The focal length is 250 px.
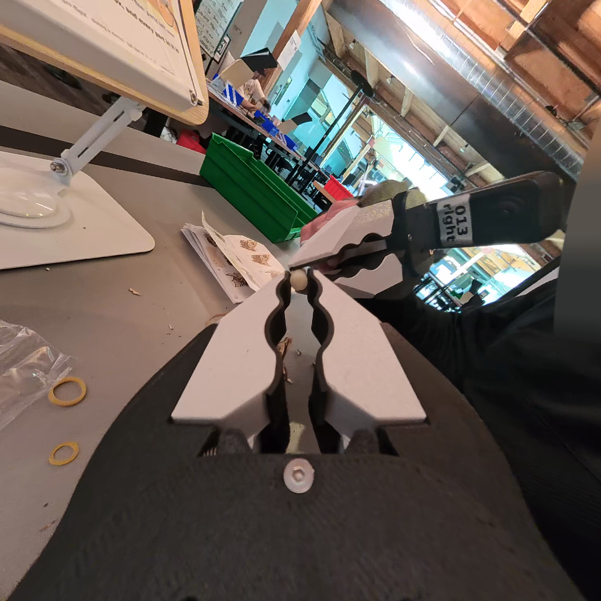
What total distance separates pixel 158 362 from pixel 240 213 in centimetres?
49.2

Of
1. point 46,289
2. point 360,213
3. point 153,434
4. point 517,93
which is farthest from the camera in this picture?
point 517,93

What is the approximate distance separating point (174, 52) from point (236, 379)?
352 mm

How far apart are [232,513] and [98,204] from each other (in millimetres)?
404

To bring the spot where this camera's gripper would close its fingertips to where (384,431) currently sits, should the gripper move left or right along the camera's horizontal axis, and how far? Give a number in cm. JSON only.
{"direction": "right", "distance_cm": 2.0}

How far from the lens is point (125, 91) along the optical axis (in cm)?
21.4

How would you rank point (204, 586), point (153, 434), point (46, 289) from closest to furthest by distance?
point (204, 586) → point (153, 434) → point (46, 289)

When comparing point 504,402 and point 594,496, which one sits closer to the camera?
point 594,496

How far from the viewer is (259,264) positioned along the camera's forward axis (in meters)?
0.484

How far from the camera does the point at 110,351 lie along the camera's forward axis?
0.212 meters

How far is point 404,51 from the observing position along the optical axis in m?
3.479

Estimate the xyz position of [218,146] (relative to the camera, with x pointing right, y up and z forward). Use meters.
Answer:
(-0.194, 0.365, 0.599)

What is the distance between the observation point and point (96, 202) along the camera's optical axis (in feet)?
1.053

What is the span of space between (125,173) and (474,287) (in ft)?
17.538

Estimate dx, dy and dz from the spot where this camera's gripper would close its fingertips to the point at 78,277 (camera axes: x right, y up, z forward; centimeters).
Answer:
(-21.1, 0.6, 8.8)

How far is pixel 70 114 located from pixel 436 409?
67.3 centimetres

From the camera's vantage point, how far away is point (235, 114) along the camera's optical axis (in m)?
2.273

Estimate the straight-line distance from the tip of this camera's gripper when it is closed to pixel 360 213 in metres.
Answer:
0.060

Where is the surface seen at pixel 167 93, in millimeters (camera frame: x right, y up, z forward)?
(-125, 195, 236)

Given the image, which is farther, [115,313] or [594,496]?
[115,313]

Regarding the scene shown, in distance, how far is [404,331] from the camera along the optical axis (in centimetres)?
36.4

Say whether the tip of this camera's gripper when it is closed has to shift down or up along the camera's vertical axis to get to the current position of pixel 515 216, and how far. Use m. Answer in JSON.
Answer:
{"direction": "up", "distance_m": 0.041}

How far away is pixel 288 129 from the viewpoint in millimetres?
3444

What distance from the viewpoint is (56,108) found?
0.422m

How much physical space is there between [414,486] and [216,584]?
0.036m

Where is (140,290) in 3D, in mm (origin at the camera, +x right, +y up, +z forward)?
(-175, 11, 275)
